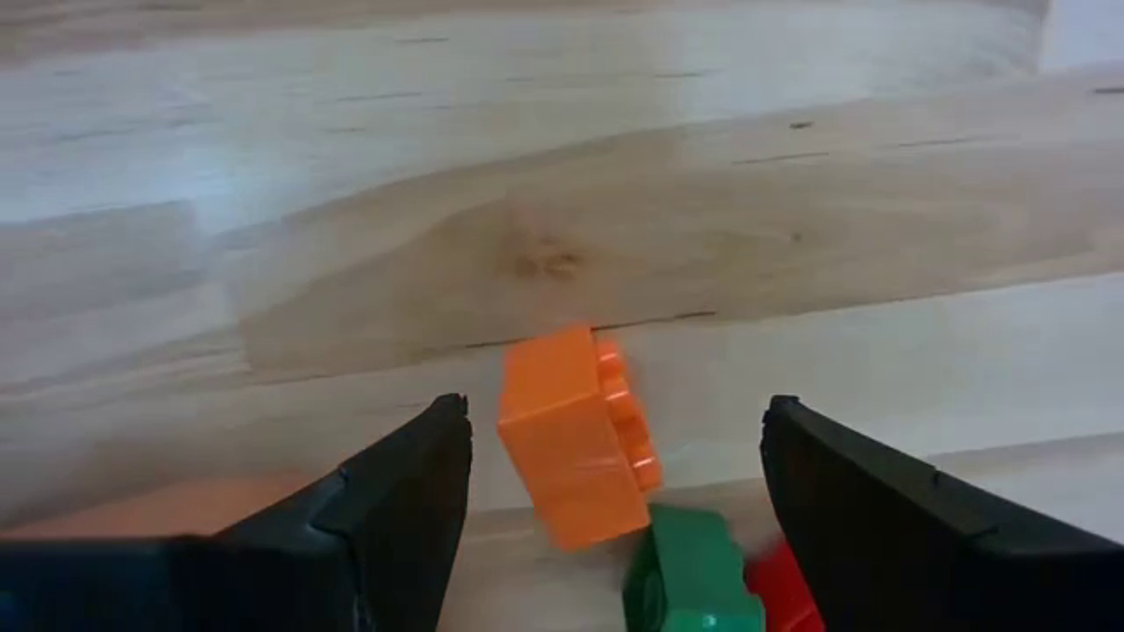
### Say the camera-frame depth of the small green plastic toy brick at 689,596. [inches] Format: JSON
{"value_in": 4.8}

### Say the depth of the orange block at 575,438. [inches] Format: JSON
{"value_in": 3.9}

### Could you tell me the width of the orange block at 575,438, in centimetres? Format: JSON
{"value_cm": 2.5}

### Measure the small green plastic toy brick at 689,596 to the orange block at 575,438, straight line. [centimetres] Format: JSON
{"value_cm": 5.1}

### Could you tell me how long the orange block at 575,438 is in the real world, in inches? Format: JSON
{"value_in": 1.6}

